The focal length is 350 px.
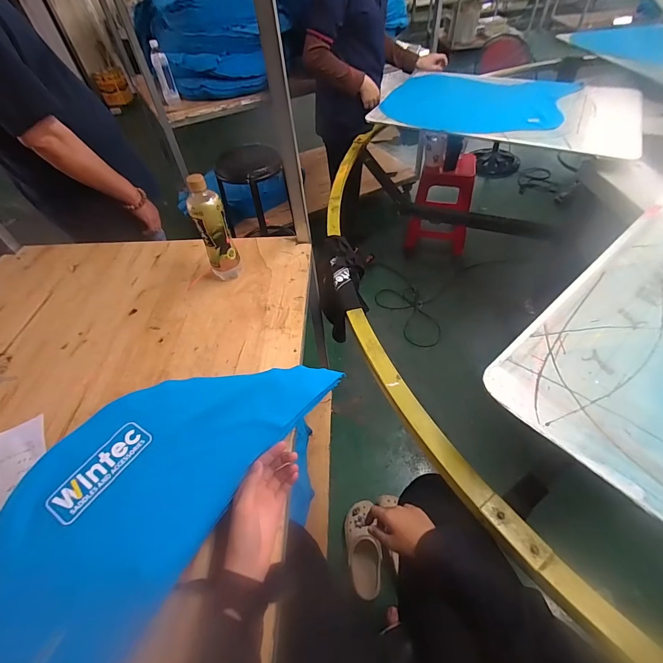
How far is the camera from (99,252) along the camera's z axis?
847 millimetres

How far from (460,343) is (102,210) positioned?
1544 millimetres

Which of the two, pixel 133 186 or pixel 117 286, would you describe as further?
pixel 133 186

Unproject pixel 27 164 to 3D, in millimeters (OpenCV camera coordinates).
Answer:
(-794, -437, 905)

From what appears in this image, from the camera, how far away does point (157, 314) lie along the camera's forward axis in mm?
722

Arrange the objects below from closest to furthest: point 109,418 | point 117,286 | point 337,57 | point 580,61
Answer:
1. point 109,418
2. point 117,286
3. point 337,57
4. point 580,61

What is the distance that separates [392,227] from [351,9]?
117.9cm

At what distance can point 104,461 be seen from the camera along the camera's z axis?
448 millimetres

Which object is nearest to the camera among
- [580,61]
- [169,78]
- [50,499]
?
[50,499]

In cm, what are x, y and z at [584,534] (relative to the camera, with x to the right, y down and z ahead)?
(91.0, 73.1, 124.7)

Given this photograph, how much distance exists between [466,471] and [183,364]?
53.7cm

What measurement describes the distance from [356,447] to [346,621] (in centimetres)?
54.8

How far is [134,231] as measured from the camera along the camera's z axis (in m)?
1.248

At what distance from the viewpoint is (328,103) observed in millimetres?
1396

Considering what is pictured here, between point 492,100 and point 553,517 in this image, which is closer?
point 553,517

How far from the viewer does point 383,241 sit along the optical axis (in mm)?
2229

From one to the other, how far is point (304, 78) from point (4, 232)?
1440 millimetres

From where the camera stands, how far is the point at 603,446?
475mm

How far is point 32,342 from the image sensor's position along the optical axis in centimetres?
68.8

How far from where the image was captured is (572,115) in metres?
1.134

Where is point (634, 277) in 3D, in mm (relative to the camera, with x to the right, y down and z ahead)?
(590, -106, 675)

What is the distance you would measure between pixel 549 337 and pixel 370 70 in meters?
1.255

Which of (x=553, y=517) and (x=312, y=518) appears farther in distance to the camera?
(x=553, y=517)
